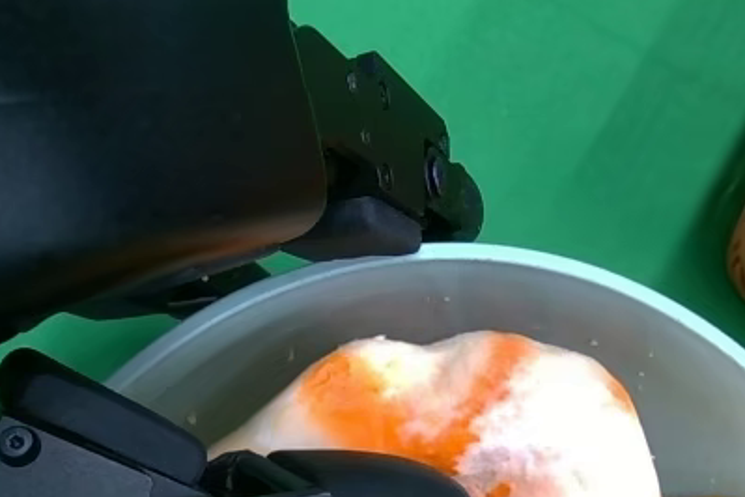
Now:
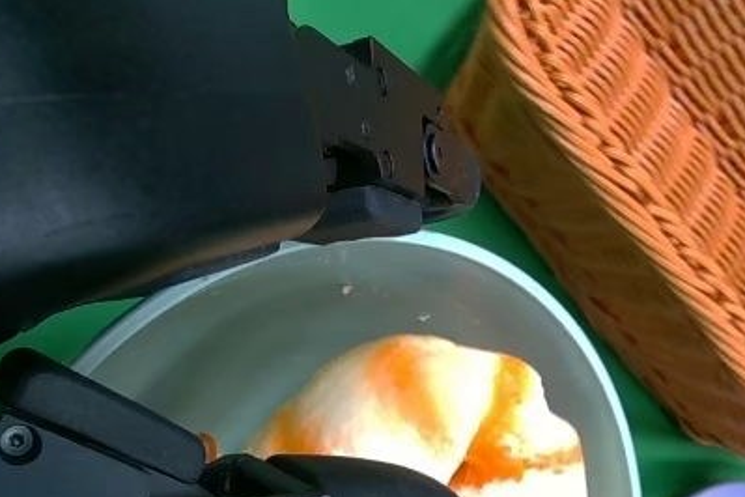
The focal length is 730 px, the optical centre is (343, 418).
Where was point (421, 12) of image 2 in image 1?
[685, 157]
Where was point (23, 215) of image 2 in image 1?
on the gripper
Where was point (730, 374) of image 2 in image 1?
out of view
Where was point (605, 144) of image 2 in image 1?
out of view
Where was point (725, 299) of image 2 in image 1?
out of view
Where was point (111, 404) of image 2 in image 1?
on the gripper
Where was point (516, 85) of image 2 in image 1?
out of view
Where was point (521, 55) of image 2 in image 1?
out of view
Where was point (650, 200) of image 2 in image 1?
out of view
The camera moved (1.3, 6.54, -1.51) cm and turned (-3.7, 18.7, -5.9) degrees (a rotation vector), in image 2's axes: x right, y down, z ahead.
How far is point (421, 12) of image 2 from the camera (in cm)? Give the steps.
In image 1: (685, 157)
Lens distortion: small
Corrected for the turn = (685, 157) rotated by (3.7, -18.7, 5.9) degrees = (454, 153)
Shift in y = 153 − 12 = 141 px
Pixels from centre = 153 − 418 = -265 px
Depth = (focal length × move down − pixels from centre × move ahead) ÷ shift = (730 × 6.54 − (-265) × (-1.51)) ÷ 141 = (4774.2 − 400.15) ÷ 141 = 4374.05 ÷ 141 = 31.0 cm
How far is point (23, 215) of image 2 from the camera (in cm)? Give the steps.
In image 1: it moves with the camera, so can't triangulate
Depth by eye ≈ 6.5 cm
